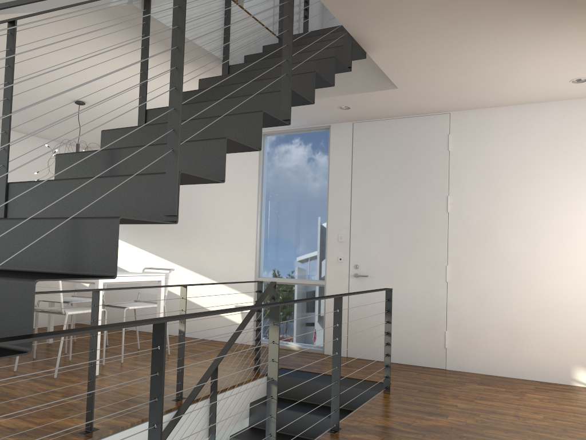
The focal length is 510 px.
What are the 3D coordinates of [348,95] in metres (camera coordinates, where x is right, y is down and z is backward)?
(0.44, -1.09, -4.04)

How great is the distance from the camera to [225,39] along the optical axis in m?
3.38

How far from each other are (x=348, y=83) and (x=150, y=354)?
2883 millimetres

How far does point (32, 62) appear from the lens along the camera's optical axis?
3535mm

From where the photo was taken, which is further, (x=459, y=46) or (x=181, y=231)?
(x=181, y=231)

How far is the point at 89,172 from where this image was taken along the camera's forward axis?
7.08ft

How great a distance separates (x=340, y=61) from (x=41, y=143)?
14.6 feet

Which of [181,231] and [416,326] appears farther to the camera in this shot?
[181,231]

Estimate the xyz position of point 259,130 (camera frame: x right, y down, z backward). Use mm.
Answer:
(-136, -417, -2067)

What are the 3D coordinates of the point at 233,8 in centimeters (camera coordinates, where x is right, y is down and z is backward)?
(-41, -155, -349)

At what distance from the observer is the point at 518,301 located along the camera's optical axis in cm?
405

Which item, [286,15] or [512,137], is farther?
[512,137]

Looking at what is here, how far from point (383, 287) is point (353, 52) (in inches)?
86.9

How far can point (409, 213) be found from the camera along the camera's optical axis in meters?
4.49

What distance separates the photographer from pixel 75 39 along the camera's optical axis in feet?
10.3

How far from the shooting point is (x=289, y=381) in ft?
12.6

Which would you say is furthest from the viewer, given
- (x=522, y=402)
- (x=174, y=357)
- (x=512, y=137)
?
(x=174, y=357)

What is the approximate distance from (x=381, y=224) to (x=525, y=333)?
1.47 metres

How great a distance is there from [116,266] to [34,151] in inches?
205

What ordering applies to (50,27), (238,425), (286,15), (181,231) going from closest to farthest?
1. (286,15)
2. (50,27)
3. (238,425)
4. (181,231)

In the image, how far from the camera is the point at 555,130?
4.00m

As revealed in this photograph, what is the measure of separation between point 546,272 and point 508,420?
1484mm

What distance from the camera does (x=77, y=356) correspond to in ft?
14.3
